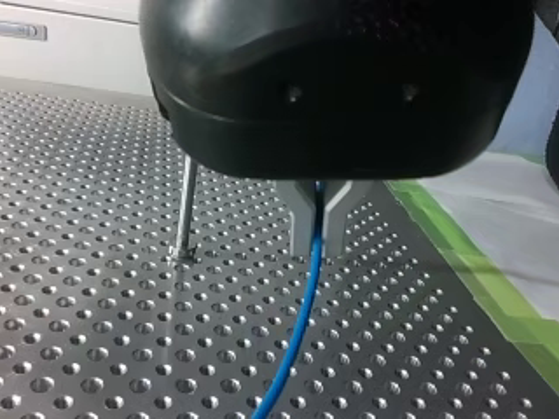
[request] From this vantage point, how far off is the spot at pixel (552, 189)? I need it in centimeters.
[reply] 71.3
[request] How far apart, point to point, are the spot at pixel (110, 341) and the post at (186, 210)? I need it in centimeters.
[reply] 9.9
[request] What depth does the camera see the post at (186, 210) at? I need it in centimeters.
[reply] 32.6
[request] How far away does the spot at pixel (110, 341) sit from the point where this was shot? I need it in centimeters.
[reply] 25.4
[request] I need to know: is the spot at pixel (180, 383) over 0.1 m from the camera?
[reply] Yes
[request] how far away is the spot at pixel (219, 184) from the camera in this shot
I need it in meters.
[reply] 0.459
